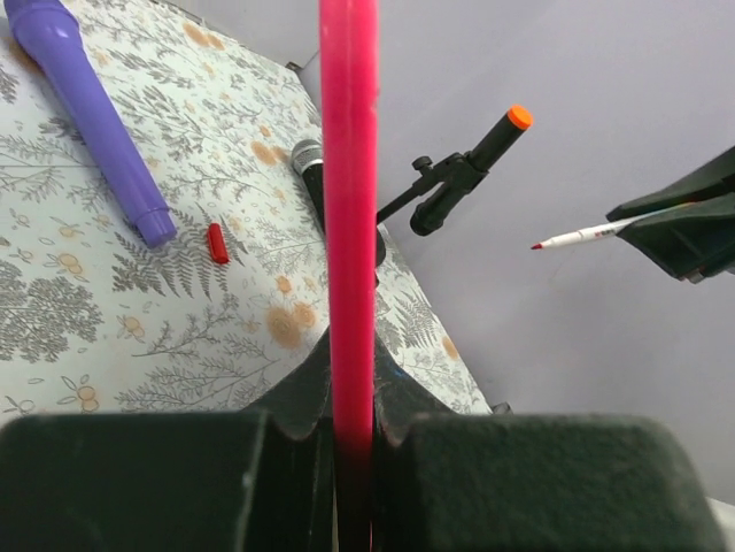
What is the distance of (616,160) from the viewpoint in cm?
65.2

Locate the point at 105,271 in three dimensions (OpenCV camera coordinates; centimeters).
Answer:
(-18.3, -0.6, 32.3)

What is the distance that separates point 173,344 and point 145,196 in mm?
119

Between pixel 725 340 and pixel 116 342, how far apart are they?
73.4 centimetres

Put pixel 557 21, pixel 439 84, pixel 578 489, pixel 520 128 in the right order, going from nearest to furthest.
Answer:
pixel 578 489
pixel 520 128
pixel 557 21
pixel 439 84

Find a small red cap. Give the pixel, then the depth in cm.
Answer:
[217,243], 41.8 cm

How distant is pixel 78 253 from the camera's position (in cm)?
31.4

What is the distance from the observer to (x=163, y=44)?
543 millimetres

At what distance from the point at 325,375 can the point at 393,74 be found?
81.0cm

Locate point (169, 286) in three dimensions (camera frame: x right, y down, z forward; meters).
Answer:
(-0.152, 0.005, 0.360)

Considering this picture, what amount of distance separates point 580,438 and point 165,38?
658 mm

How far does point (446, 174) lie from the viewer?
0.599m

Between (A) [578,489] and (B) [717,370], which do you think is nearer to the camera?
(A) [578,489]

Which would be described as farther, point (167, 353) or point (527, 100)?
point (527, 100)

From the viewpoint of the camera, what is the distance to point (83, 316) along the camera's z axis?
0.292 meters

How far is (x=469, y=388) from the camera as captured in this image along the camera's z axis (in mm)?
702

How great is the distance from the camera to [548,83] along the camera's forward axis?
687mm

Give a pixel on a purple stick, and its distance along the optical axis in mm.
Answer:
(98, 115), 352 mm

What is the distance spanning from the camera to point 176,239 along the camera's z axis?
0.392m
